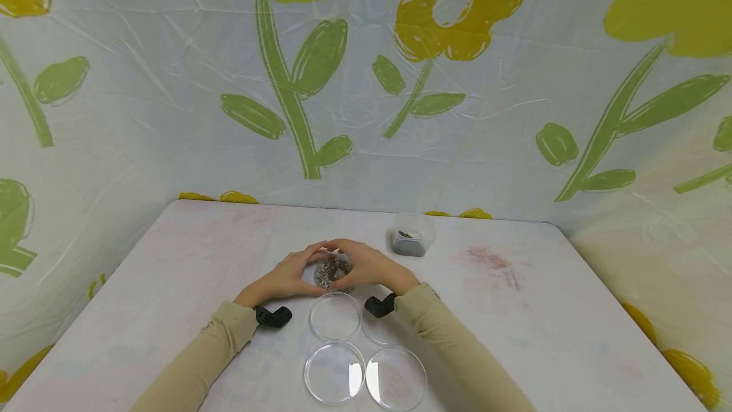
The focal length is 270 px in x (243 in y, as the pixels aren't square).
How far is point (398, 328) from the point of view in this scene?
0.461m

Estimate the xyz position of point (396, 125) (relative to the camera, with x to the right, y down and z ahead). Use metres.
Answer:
(0.075, -0.166, 0.513)

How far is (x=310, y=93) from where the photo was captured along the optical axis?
1.564ft

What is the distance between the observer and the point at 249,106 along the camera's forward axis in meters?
0.483

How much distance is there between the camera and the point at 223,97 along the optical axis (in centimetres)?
46.3

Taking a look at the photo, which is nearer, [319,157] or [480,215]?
[319,157]

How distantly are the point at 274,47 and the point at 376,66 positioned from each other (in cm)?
16.3

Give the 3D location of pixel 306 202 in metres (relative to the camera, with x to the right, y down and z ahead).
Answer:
(-0.129, -0.007, 0.678)

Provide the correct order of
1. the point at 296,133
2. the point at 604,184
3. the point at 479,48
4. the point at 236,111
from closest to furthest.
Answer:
the point at 479,48 < the point at 236,111 < the point at 296,133 < the point at 604,184

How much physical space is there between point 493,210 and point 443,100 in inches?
14.70

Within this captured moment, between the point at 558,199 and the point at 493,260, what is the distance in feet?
0.782

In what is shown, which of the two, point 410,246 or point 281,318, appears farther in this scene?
point 410,246

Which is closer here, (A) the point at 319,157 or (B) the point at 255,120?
(B) the point at 255,120

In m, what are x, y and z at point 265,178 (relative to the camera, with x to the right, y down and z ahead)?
(-0.214, -0.068, 0.623)

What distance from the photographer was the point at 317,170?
59.9 centimetres

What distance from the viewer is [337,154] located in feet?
1.834

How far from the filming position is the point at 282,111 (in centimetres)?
50.1

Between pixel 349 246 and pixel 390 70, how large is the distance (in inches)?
13.15

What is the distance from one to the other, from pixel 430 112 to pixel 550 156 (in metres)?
0.298

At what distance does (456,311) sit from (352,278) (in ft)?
0.762

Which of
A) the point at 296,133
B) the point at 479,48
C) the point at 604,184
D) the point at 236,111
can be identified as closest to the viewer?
the point at 479,48

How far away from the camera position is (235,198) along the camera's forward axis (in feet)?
2.205

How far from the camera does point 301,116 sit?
0.511 meters
